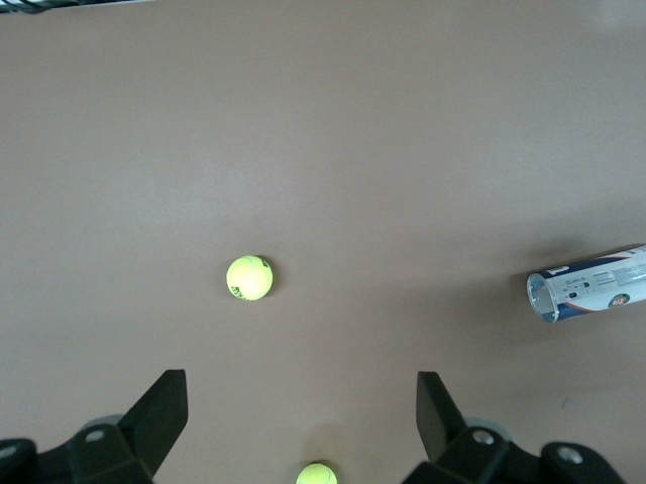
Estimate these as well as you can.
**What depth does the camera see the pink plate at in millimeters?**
Not in this picture.

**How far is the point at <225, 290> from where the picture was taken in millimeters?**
635

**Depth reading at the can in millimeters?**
546

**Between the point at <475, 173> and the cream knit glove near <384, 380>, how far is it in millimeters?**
Not in view.

